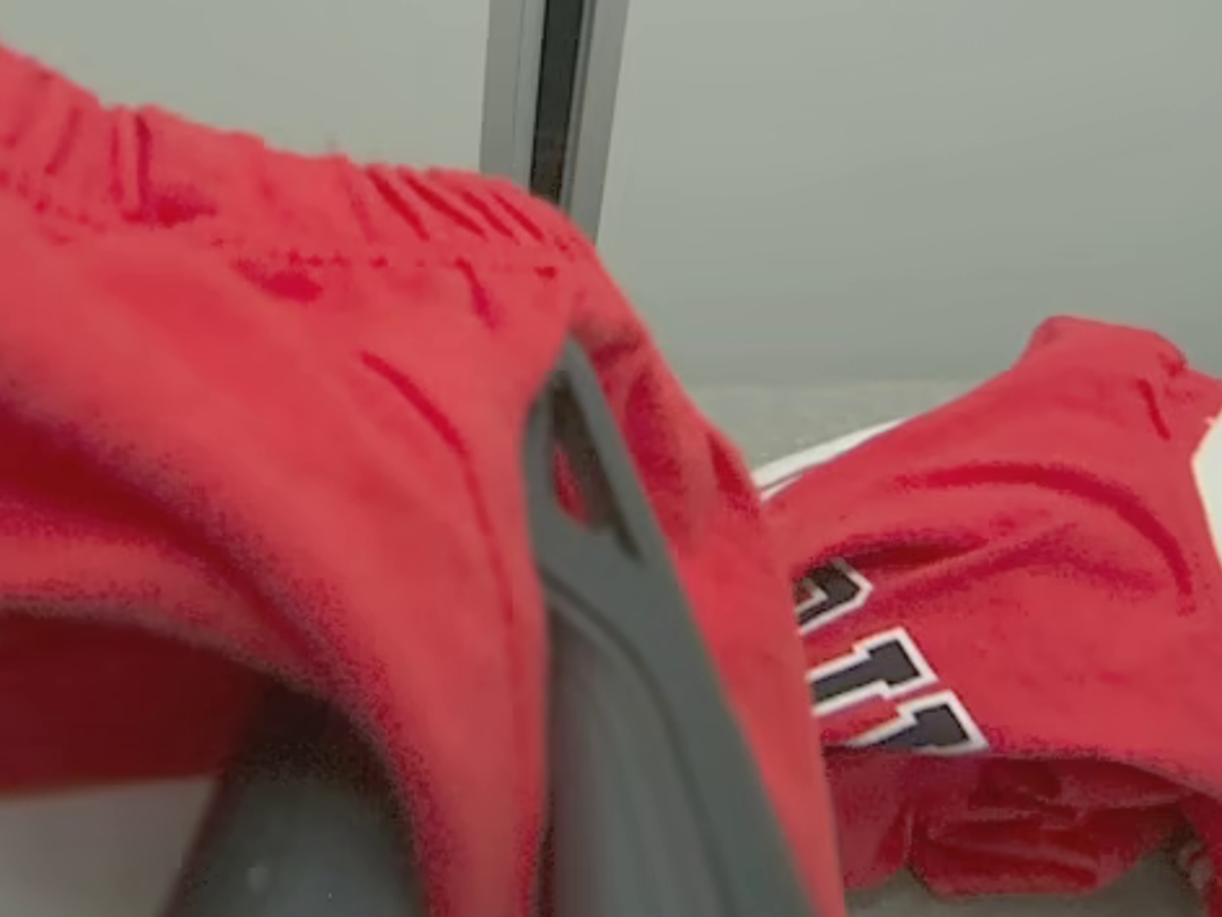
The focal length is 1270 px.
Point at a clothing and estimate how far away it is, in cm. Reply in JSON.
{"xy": [1150, 615], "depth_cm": 24.2}
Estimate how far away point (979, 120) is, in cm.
76.2
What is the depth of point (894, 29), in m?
0.72
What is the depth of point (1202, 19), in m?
0.76
